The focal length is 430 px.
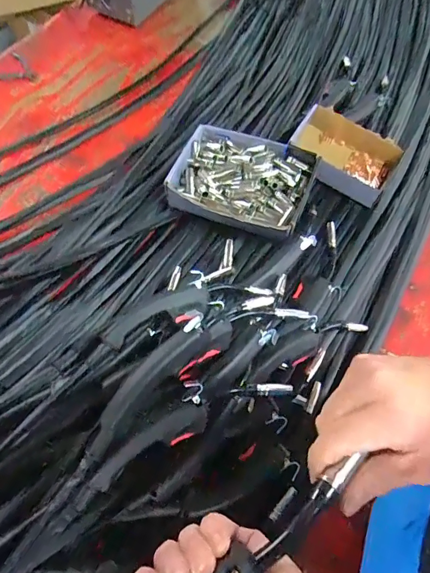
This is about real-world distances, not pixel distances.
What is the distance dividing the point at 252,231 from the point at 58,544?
535mm

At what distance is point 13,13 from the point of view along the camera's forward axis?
7.045 ft

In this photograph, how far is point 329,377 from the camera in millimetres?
698

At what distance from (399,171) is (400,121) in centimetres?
21.3

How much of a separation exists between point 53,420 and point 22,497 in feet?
0.34

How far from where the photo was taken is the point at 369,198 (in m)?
0.80

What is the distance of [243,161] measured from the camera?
2.625 feet

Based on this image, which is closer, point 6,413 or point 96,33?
point 6,413

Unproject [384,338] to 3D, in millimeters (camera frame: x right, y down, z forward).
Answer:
(298, 90, 745)

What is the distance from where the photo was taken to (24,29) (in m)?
2.21

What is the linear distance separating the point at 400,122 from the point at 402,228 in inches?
12.82

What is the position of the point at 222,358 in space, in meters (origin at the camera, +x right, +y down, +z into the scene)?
(0.010, 0.100, 0.588)

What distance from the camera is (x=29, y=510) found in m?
0.56

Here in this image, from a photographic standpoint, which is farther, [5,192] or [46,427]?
[5,192]

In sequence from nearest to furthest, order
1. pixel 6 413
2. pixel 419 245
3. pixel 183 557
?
pixel 183 557 < pixel 6 413 < pixel 419 245

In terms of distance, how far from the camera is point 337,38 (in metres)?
1.32

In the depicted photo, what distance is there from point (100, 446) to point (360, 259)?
0.55 meters

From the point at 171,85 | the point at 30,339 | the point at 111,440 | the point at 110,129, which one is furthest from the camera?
the point at 171,85

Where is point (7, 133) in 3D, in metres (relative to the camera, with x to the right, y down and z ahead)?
(-0.483, -0.356, 0.993)

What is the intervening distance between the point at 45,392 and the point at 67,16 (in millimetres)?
1255

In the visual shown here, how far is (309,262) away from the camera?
0.73 meters

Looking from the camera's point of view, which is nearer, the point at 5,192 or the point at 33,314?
the point at 33,314

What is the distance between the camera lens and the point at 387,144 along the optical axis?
82.2 centimetres
